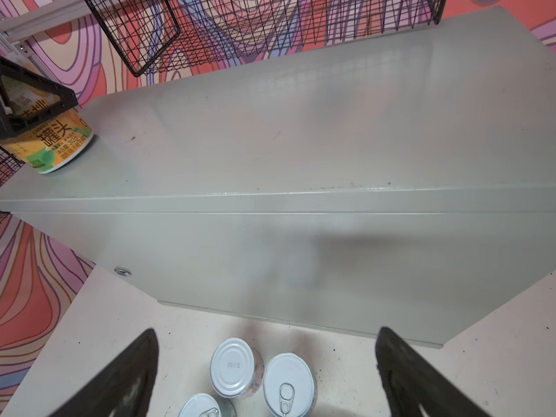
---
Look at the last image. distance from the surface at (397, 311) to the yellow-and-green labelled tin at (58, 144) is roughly 43 cm
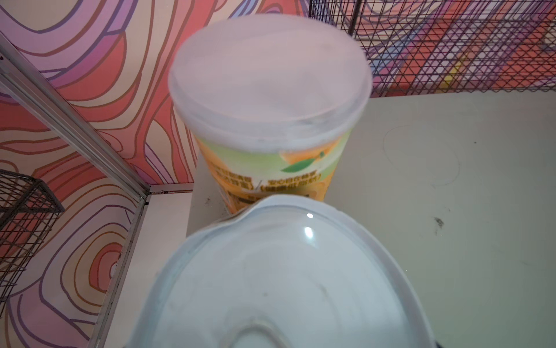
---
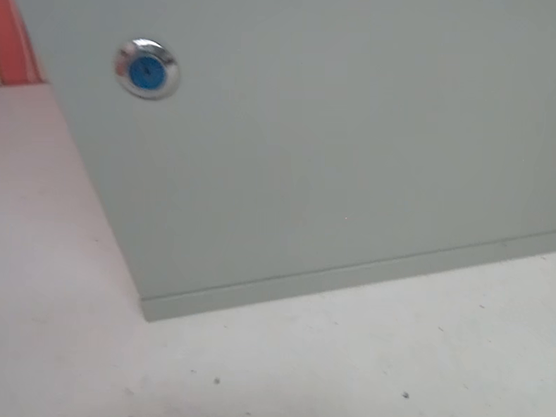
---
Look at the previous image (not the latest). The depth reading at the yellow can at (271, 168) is 7 cm.
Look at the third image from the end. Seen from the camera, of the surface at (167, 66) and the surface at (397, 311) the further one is the surface at (167, 66).
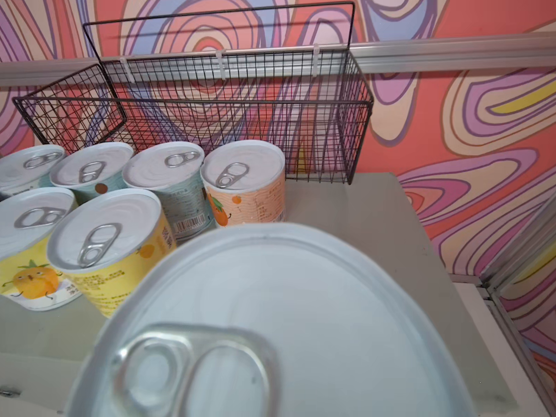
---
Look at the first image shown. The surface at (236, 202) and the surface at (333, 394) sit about 36 cm from each other.
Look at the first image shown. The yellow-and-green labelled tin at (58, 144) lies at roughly 24 cm from the camera.
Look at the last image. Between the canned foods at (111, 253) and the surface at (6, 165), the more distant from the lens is the surface at (6, 165).
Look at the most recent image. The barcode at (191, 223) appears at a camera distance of 22 cm.
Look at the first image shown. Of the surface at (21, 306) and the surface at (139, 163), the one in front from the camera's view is the surface at (139, 163).
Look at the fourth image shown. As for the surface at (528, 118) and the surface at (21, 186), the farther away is the surface at (528, 118).
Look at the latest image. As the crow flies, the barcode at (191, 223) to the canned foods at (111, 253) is 8 cm.
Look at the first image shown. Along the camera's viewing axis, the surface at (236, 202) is 17 cm out.
